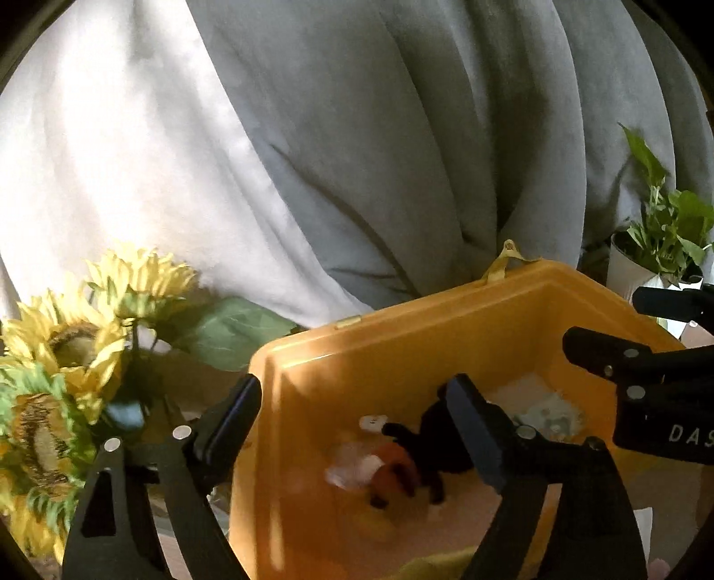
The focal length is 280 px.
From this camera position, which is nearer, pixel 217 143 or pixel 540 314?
pixel 217 143

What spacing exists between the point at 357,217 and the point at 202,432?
8.55 inches

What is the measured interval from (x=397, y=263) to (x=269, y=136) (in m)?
0.177

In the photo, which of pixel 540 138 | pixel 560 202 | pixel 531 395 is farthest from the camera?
pixel 531 395

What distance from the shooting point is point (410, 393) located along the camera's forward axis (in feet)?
0.769

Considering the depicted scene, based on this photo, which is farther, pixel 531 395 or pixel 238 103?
pixel 531 395

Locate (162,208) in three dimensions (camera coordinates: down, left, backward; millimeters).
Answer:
(-74, 149, -166)

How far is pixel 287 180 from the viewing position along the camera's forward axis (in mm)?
250

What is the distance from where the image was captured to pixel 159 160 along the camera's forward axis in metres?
0.143

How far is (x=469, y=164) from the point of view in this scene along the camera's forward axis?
20.6 cm

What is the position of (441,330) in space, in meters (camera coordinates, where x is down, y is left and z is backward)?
(0.022, -0.069, -0.209)

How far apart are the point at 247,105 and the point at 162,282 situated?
0.610 feet

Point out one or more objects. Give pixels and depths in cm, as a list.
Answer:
- plush toy [411, 459]: 15.9 cm

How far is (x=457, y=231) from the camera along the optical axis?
239 mm

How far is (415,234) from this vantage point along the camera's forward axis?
227 mm

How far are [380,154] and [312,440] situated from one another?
23.0 centimetres

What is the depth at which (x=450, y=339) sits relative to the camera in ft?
0.705

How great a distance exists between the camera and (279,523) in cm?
9.5
